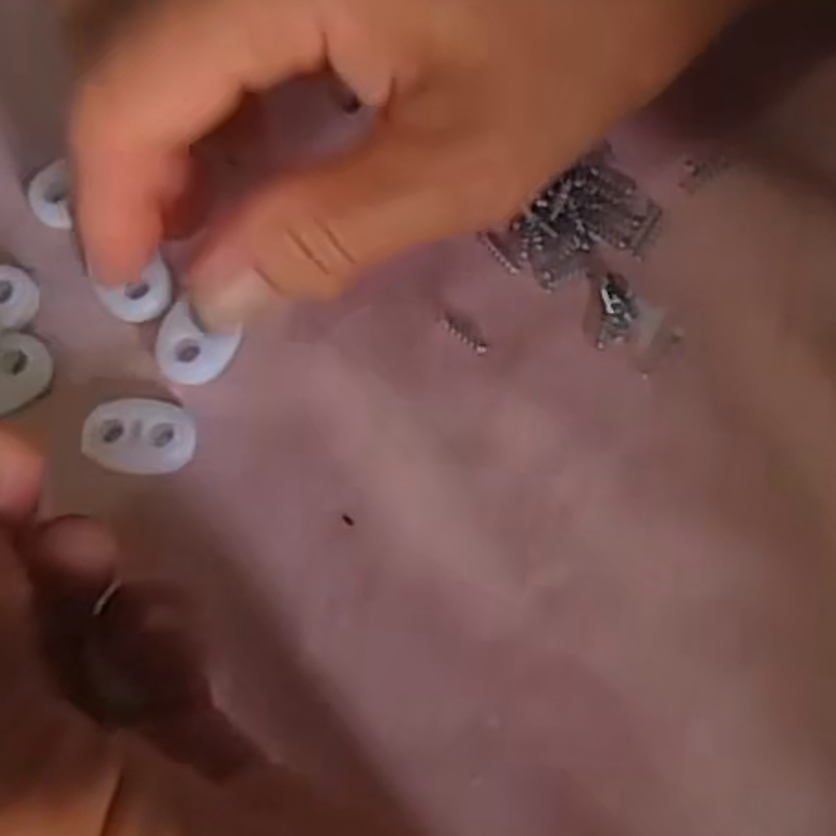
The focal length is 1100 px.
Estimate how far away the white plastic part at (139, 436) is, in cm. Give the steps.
Opposite edges: (81, 436), (197, 436)
Actual size ≈ 2.4 cm
Size in pixels = 197 − 81 = 116 px
Depth = focal length × actual size / size in pixels = 1100 × 2.4 / 116 = 22.8 cm
